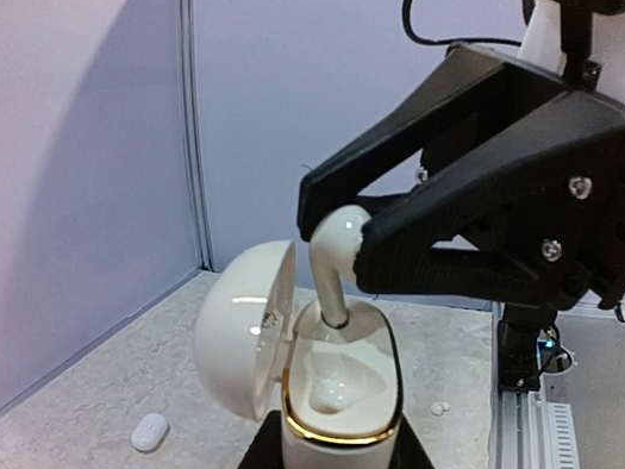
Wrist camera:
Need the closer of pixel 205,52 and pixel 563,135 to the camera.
pixel 563,135
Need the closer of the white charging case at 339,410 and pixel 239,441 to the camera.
white charging case at 339,410
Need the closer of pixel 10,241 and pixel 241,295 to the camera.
pixel 241,295
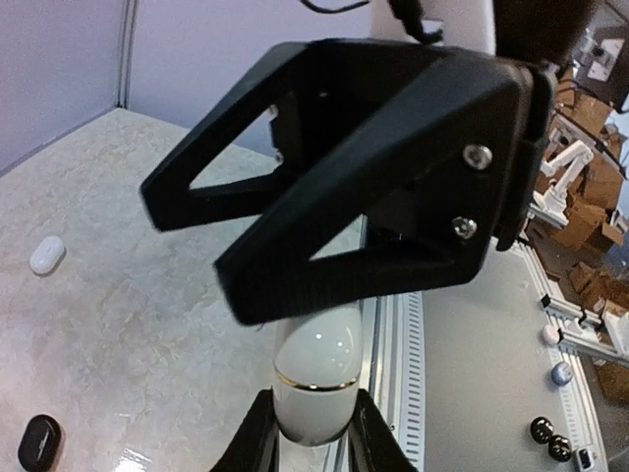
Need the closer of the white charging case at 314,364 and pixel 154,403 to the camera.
white charging case at 314,364
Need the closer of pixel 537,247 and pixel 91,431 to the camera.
pixel 91,431
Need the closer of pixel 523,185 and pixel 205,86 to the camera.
pixel 523,185
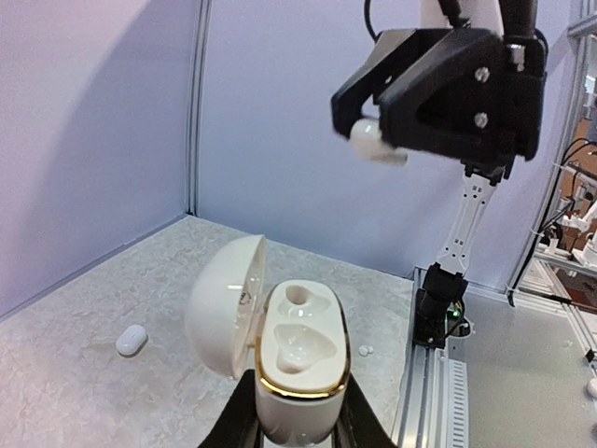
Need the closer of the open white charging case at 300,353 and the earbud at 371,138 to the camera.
open white charging case
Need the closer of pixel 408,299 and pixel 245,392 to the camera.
pixel 245,392
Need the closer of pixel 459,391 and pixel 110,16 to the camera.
pixel 459,391
